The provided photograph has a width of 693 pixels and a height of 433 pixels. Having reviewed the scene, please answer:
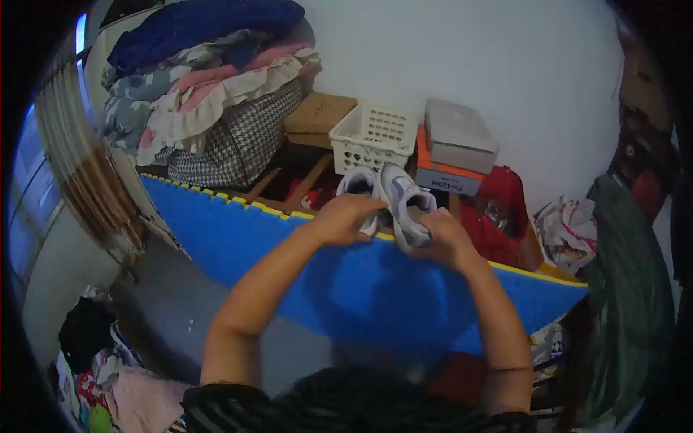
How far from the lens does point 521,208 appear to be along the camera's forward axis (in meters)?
0.743

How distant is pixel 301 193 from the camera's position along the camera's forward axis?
722 mm

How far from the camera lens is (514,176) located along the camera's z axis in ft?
2.455

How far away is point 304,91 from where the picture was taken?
0.842 m

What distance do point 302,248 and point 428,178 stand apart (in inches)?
21.75

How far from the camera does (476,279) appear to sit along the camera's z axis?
10.98 inches

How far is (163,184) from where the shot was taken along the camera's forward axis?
2.279ft

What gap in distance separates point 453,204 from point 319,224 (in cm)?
55.4

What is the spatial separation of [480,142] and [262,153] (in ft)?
2.312

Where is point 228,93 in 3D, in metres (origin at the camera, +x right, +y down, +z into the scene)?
(-0.355, -0.396, 0.493)

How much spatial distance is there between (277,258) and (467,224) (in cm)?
81.9

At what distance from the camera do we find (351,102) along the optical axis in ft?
2.680

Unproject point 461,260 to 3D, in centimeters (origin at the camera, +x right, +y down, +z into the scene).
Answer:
(16.2, 4.6, 29.2)

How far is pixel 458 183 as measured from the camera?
2.253ft

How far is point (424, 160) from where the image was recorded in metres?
0.675

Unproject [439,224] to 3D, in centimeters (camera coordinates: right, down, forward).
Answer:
(13.7, -0.6, 32.4)

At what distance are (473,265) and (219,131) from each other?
0.705m
